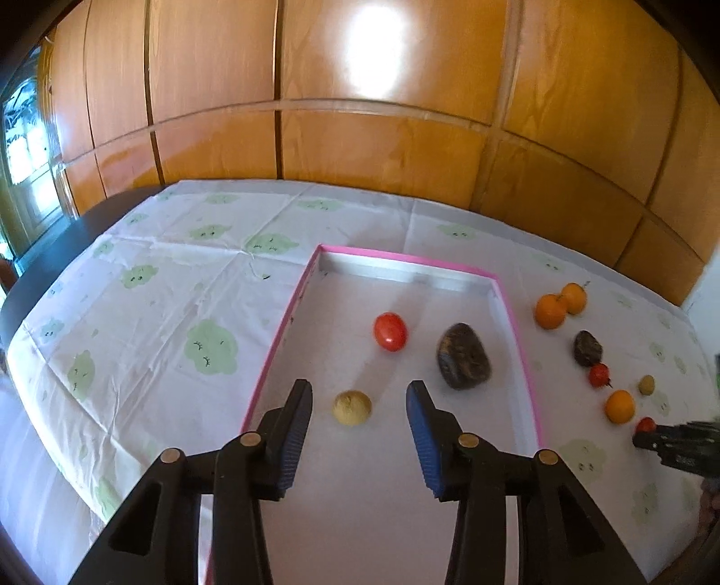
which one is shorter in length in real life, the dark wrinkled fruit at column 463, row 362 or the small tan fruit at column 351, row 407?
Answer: small tan fruit
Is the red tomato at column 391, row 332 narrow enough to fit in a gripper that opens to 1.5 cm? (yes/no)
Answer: no
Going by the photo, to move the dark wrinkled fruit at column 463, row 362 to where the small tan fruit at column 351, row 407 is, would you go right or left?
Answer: left
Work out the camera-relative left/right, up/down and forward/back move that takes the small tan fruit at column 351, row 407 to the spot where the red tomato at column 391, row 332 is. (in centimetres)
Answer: right by 2.9, up by 4.4, forward by 4.2
